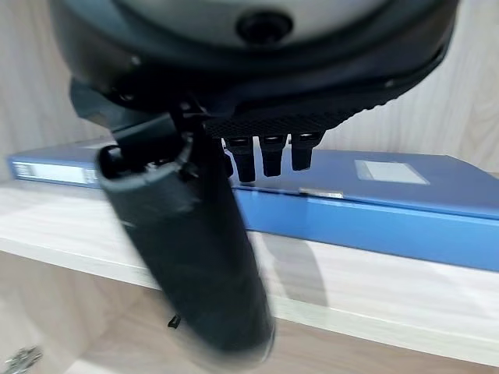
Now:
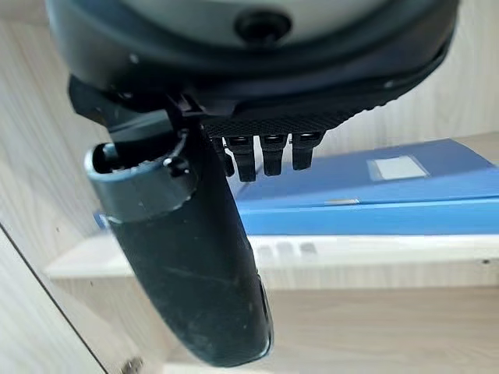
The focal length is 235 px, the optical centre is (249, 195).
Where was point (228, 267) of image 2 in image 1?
on the gripper
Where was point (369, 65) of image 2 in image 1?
on the gripper
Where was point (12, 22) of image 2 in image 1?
out of view
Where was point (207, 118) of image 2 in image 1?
on the gripper
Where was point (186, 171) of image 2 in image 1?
on the gripper
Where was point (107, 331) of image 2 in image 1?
[0, 311]
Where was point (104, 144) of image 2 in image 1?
on the gripper
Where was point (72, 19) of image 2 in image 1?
on the gripper
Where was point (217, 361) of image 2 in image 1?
on the gripper
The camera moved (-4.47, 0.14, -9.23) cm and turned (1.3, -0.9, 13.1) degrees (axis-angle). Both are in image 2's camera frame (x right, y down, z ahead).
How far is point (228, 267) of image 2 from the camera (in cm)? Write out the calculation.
In image 1: it moves with the camera, so can't triangulate
Estimated depth ≈ 7.1 cm
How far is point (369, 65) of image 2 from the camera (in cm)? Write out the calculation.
In image 1: it moves with the camera, so can't triangulate
Estimated depth ≈ 4.8 cm
